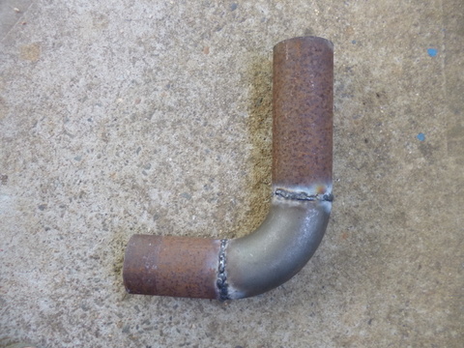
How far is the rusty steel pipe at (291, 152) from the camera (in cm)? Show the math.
Edges: (326, 39), (134, 293)
True span ~ 32.9 cm
Apparent span = sqrt((326 - 134)**2 + (293 - 39)**2) = 318 px
Focal length ~ 320 px
Depth = focal length * true span / apparent span = 320 * 32.9 / 318 = 33.1 cm
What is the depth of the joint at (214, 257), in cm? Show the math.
Edges: (325, 38), (132, 293)
True span ~ 33.0 cm
Apparent span = sqrt((325 - 132)**2 + (293 - 38)**2) = 320 px
Depth = focal length * true span / apparent span = 320 * 33.0 / 320 = 33.0 cm
